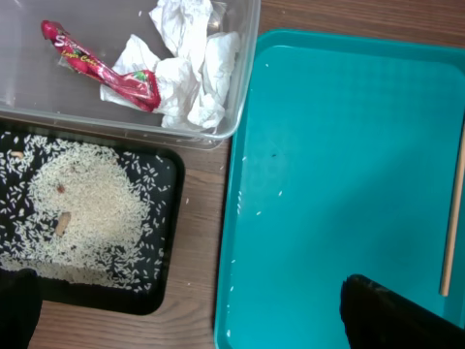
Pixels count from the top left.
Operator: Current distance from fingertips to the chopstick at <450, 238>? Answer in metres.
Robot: 0.433 m.
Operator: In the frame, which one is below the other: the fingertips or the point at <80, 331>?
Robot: The point at <80, 331>.
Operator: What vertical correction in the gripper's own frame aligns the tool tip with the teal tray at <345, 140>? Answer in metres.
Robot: Down: 0.058 m.
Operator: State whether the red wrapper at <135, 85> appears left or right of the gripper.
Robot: Left.
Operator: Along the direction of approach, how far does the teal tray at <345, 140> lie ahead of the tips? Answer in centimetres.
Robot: 29.4 cm.
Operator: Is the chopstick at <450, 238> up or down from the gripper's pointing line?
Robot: Down.
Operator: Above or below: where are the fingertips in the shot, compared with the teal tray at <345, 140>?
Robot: Below.
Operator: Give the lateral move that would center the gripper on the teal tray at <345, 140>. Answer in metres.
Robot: Right: 0.187 m.
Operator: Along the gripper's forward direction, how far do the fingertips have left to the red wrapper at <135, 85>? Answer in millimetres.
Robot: 279 mm.
